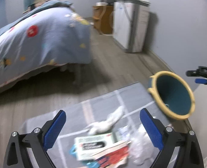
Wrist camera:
1. How much farther off is the grey rug at 97,101 than the crumpled tissue at 107,123?
7.4 cm.
2. Check if the green-and-white box at 94,145 is closer to camera than the bin at 172,95.
Yes.
3. What's the depth to point 84,124?
27.9 cm.
4. Determine the additional camera distance of point 92,40 over point 104,65.
37.8 cm.
5. does point 85,154 exceed 9 cm in distance from the camera
Yes.
6. I want to know how far point 56,142 is from the camera.
22.8 cm.
7. Is point 99,115 or is point 74,74 the farther one from the camera?
Point 74,74.
